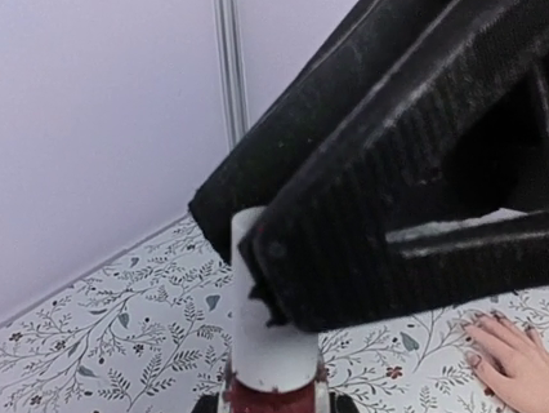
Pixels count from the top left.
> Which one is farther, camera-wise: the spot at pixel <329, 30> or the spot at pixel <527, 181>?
The spot at pixel <329, 30> sits farther back.
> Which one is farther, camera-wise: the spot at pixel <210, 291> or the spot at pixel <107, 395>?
The spot at pixel <210, 291> sits farther back.
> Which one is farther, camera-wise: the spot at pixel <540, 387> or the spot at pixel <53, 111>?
The spot at pixel <53, 111> sits farther back.
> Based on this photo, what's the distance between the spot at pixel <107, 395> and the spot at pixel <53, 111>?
Approximately 15.0 in.
